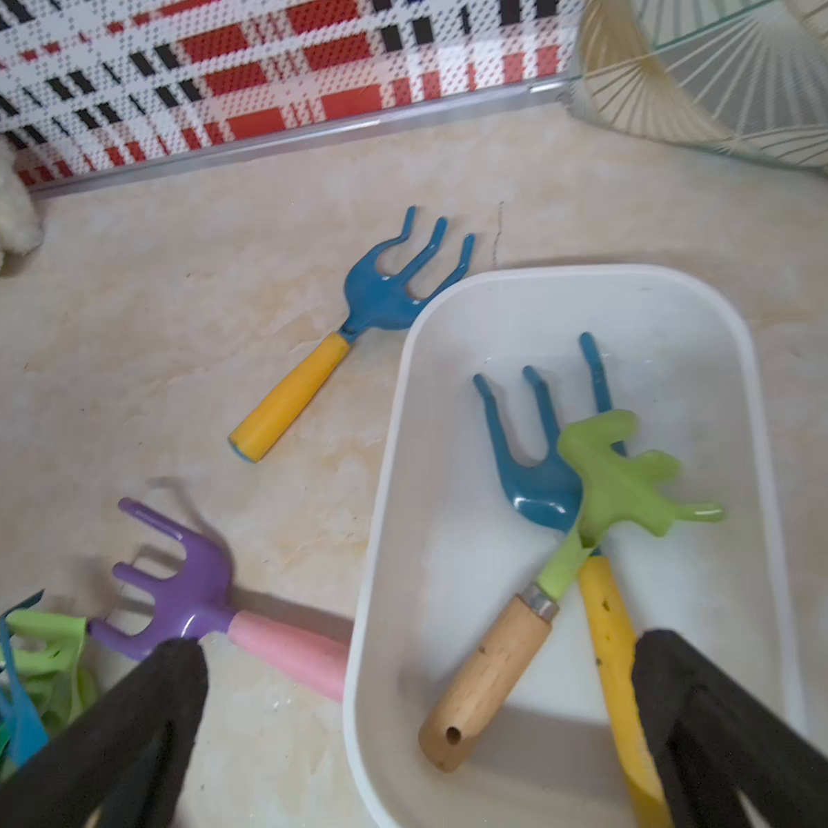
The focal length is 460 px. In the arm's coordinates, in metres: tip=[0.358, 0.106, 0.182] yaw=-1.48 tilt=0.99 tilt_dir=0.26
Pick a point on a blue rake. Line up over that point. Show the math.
Blue rake: pixel (535, 474)
Where the gripper would land: (488, 678)
Offset right in the picture ≈ 0.032 m
Offset up in the picture ≈ 0.093 m
Picture right, in the arm's axes = (cos(yaw), sin(yaw)) = (cos(-1.48), sin(-1.48)) = (0.091, -0.996)
Picture up, in the arm's axes = (-sin(yaw), cos(yaw)) = (0.996, 0.091)
Move = offset right × picture right + offset up × picture up = 0.032 × (0.091, -0.996) + 0.093 × (0.996, 0.091) = (0.096, -0.023) m
New position = tip + move = (0.358, 0.106) + (0.096, -0.023) = (0.454, 0.083) m
Length of the move = √(0.096² + (-0.023)²) = 0.099 m
Lined up already (within 0.02 m)? 0.099 ≥ 0.02, so no
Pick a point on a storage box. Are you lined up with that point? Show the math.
Storage box: pixel (753, 401)
Where the gripper would land: (488, 678)
Offset right in the picture ≈ 0.122 m
Offset up in the picture ≈ 0.096 m
Picture right, in the arm's axes = (cos(yaw), sin(yaw)) = (cos(-1.48), sin(-1.48)) = (0.091, -0.996)
Picture up, in the arm's axes = (-sin(yaw), cos(yaw)) = (0.996, 0.091)
Move = offset right × picture right + offset up × picture up = 0.122 × (0.091, -0.996) + 0.096 × (0.996, 0.091) = (0.107, -0.113) m
New position = tip + move = (0.358, 0.106) + (0.107, -0.113) = (0.465, -0.007) m
Length of the move = √(0.107² + (-0.113)²) = 0.156 m
Lined up (within 0.02 m)? 0.156 ≥ 0.02, so no
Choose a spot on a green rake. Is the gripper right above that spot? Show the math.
Green rake: pixel (615, 481)
Where the gripper would land: (488, 678)
Offset right in the picture ≈ 0.069 m
Offset up in the picture ≈ 0.080 m
Picture right, in the arm's axes = (cos(yaw), sin(yaw)) = (cos(-1.48), sin(-1.48)) = (0.091, -0.996)
Picture up, in the arm's axes = (-sin(yaw), cos(yaw)) = (0.996, 0.091)
Move = offset right × picture right + offset up × picture up = 0.069 × (0.091, -0.996) + 0.080 × (0.996, 0.091) = (0.086, -0.061) m
New position = tip + move = (0.358, 0.106) + (0.086, -0.061) = (0.444, 0.045) m
Length of the move = √(0.086² + (-0.061)²) = 0.105 m
Lined up (within 0.02 m)? 0.105 ≥ 0.02, so no
